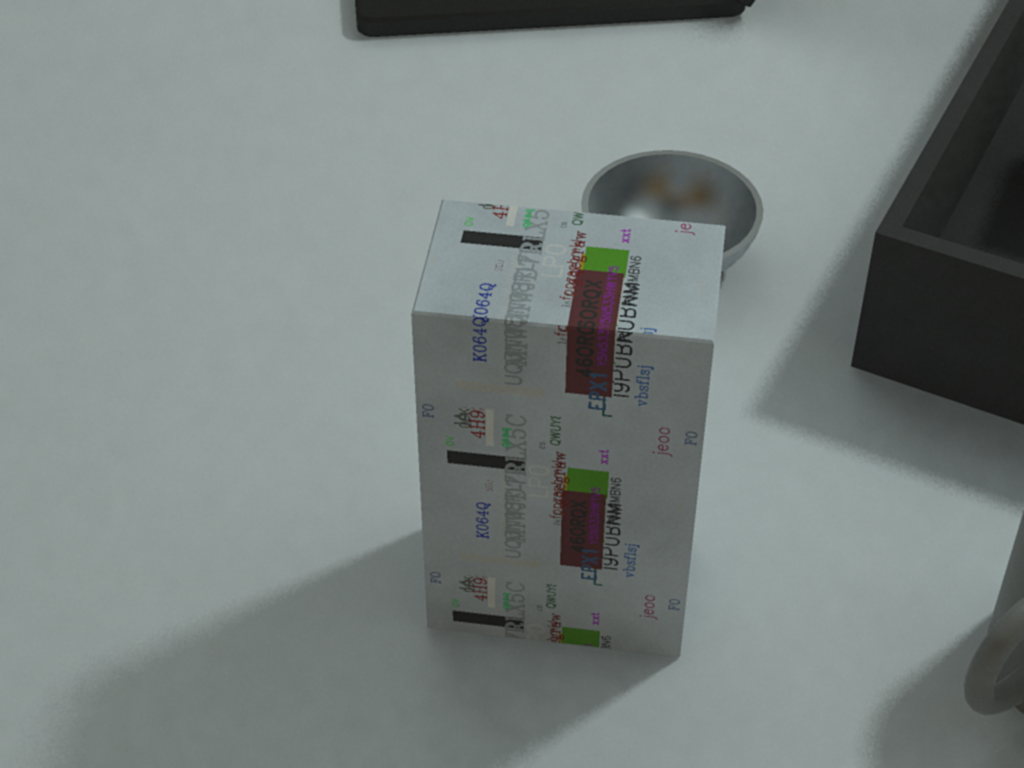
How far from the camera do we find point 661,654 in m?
0.680

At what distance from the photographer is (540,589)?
663 millimetres

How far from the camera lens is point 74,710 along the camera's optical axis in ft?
2.175

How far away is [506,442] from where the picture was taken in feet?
2.004

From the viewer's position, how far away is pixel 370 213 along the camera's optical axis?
0.861m

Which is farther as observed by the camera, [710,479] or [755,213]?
[755,213]

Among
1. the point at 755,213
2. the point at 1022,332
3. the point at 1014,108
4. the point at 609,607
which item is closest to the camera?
the point at 609,607

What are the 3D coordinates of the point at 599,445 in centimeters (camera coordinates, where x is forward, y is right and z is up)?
(60.5, 2.9, -2.0)

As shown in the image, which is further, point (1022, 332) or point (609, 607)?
point (1022, 332)

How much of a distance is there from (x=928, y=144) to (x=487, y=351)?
0.282m

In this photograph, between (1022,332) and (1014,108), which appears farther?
(1014,108)

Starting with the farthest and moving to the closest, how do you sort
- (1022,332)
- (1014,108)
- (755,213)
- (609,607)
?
(1014,108)
(755,213)
(1022,332)
(609,607)

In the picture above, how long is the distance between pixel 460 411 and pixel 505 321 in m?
0.045

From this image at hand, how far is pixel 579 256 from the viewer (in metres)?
0.594

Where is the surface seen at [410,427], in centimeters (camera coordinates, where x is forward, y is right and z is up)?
(76.3, -4.2, -1.8)

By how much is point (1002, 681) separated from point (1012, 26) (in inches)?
13.21

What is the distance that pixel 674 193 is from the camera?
852 mm

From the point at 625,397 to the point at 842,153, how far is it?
1.147 ft

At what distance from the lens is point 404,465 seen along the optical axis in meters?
0.748

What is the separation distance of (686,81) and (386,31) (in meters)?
0.159

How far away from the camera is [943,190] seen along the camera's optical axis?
80.7 cm

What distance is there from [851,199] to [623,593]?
0.292 meters

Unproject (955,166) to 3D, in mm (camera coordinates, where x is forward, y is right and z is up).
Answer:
(816, 197, 96)
